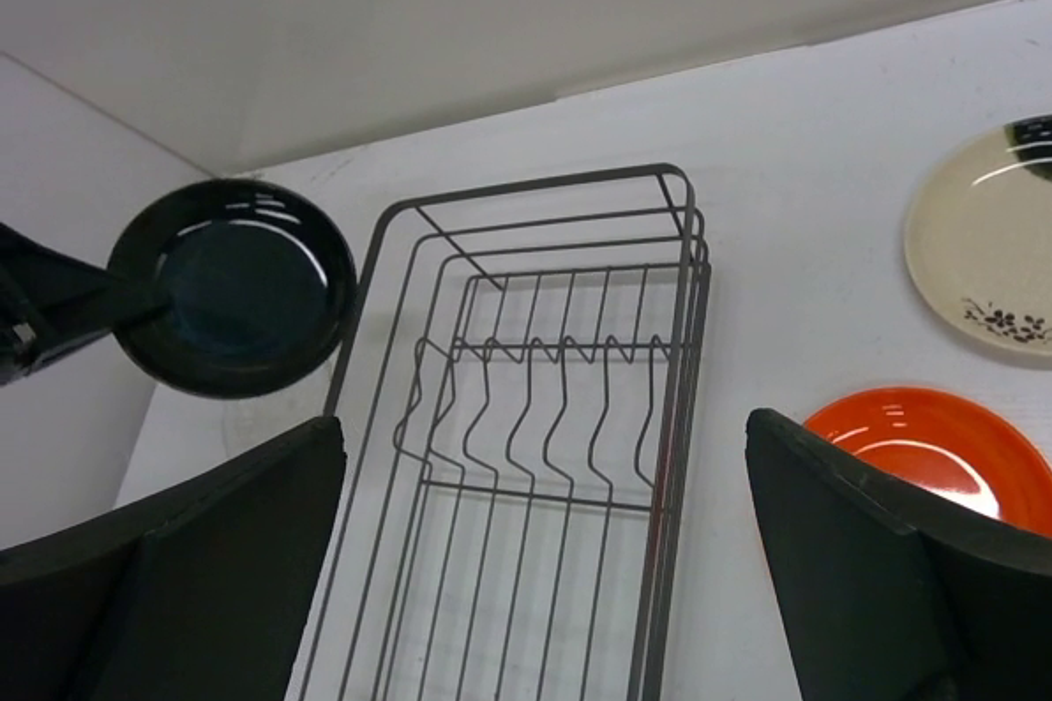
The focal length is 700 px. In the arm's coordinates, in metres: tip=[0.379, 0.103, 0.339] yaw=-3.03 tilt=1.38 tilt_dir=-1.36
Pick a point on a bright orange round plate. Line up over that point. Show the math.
Bright orange round plate: at (936, 438)
Where the gripper would land: (819, 593)
Offset right in the image ≈ 0.078 m
Offset up in the image ≈ 0.075 m
Image right, in the arm's axes = (cos(yaw), sin(yaw)) = (cos(-3.03), sin(-3.03)) = (-0.994, -0.111)
Image up, in the arm's axes = (-sin(yaw), cos(yaw)) = (0.111, -0.994)
Move = offset right * image right + offset up * image up = 0.078 * (-0.994, -0.111) + 0.075 * (0.111, -0.994) = (-0.069, -0.083) m
Goal = tip + move = (0.379, 0.103) + (-0.069, -0.083) = (0.310, 0.020) m
Length of the move = sqrt((-0.069)^2 + (-0.083)^2) = 0.108 m
Lined up before moving (within 0.02 m)? 0.108 >= 0.02, so no
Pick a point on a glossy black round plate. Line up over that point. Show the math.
Glossy black round plate: at (253, 269)
Where the gripper would land: (819, 593)
Offset right in the image ≈ -0.297 m
Offset up in the image ≈ 0.206 m
Image right, in the arm's axes = (cos(yaw), sin(yaw)) = (cos(-3.03), sin(-3.03)) = (-0.994, -0.111)
Image up, in the arm's axes = (-sin(yaw), cos(yaw)) = (0.111, -0.994)
Move = offset right * image right + offset up * image up = -0.297 * (-0.994, -0.111) + 0.206 * (0.111, -0.994) = (0.318, -0.172) m
Goal = tip + move = (0.379, 0.103) + (0.318, -0.172) = (0.697, -0.069) m
Length of the move = sqrt(0.318^2 + (-0.172)^2) = 0.362 m
Lined up before moving (within 0.02 m)? 0.362 >= 0.02, so no
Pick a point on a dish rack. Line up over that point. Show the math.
Dish rack: at (512, 392)
Where the gripper would land: (819, 593)
Offset right in the image ≈ -0.203 m
Offset up in the image ≈ 0.164 m
Image right, in the arm's axes = (cos(yaw), sin(yaw)) = (cos(-3.03), sin(-3.03)) = (-0.994, -0.111)
Image up, in the arm's axes = (-sin(yaw), cos(yaw)) = (0.111, -0.994)
Move = offset right * image right + offset up * image up = -0.203 * (-0.994, -0.111) + 0.164 * (0.111, -0.994) = (0.220, -0.140) m
Goal = tip + move = (0.379, 0.103) + (0.220, -0.140) = (0.599, -0.037) m
Length of the move = sqrt(0.220^2 + (-0.140)^2) = 0.261 m
Lined up before moving (within 0.02 m)? 0.261 >= 0.02, so no
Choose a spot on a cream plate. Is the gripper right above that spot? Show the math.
Cream plate: at (1017, 226)
Where the gripper would land: (819, 593)
Offset right in the image ≈ 0.149 m
Offset up in the image ≈ 0.192 m
Image right, in the arm's axes = (cos(yaw), sin(yaw)) = (cos(-3.03), sin(-3.03)) = (-0.994, -0.111)
Image up, in the arm's axes = (-sin(yaw), cos(yaw)) = (0.111, -0.994)
Move = offset right * image right + offset up * image up = 0.149 * (-0.994, -0.111) + 0.192 * (0.111, -0.994) = (-0.127, -0.207) m
Goal = tip + move = (0.379, 0.103) + (-0.127, -0.207) = (0.252, -0.104) m
Length of the move = sqrt((-0.127)^2 + (-0.207)^2) = 0.243 m
Lined up (within 0.02 m)? 0.243 >= 0.02, so no
